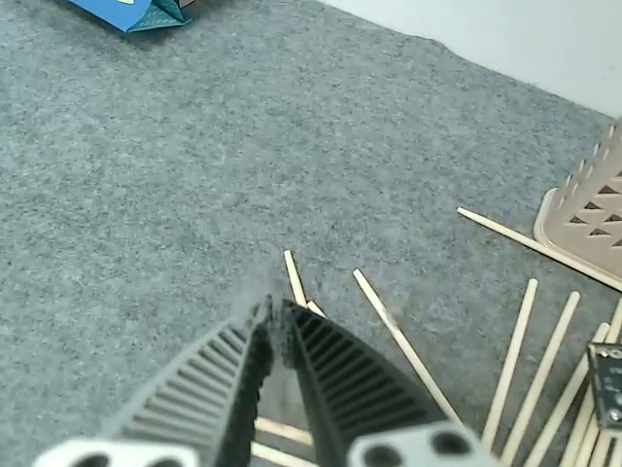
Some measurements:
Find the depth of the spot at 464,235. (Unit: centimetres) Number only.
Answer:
31.8
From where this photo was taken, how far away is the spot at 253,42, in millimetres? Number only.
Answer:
415
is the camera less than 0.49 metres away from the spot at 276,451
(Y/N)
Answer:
Y
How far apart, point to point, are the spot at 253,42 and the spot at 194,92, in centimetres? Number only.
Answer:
9.2
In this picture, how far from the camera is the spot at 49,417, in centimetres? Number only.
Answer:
21.6
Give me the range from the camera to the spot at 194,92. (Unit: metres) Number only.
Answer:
0.364
